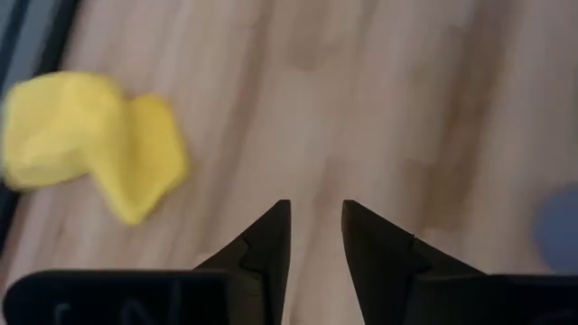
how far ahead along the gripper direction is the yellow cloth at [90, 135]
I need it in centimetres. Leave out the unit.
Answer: 22.4
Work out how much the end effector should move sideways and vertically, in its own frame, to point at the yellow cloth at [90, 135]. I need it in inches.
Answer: left 9.4, then down 1.0
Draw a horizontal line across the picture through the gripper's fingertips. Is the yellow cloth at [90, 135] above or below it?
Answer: above
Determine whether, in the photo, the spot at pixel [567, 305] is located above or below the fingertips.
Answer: below
